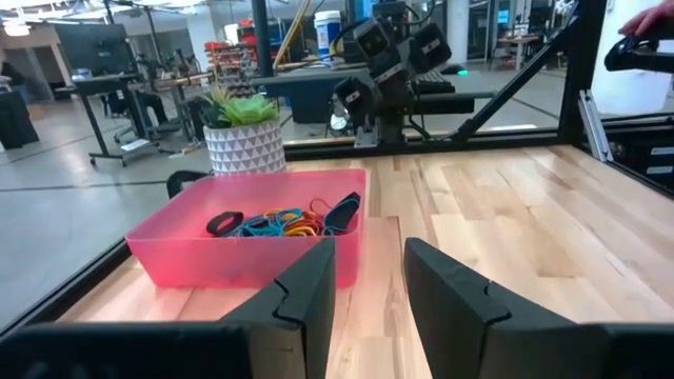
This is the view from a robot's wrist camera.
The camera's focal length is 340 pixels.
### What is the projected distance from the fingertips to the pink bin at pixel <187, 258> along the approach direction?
approx. 8.4 inches

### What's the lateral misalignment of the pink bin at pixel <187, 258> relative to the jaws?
left 6.7 inches

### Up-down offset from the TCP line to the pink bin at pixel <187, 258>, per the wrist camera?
down 5.1 inches

